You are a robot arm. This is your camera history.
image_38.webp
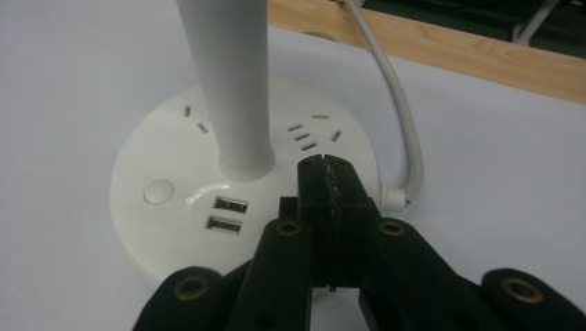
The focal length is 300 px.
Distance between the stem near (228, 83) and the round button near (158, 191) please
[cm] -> approximately 6 cm
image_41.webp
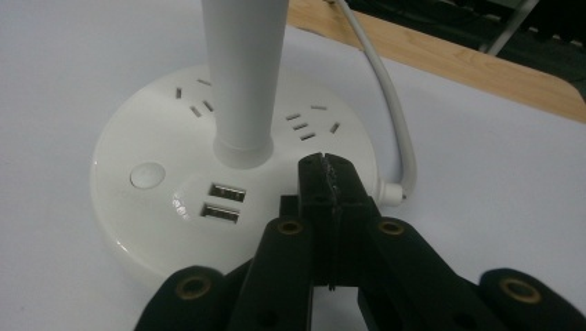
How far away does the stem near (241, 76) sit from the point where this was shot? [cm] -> approximately 9 cm
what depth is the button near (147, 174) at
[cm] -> approximately 11 cm
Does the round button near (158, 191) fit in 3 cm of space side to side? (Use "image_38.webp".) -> yep
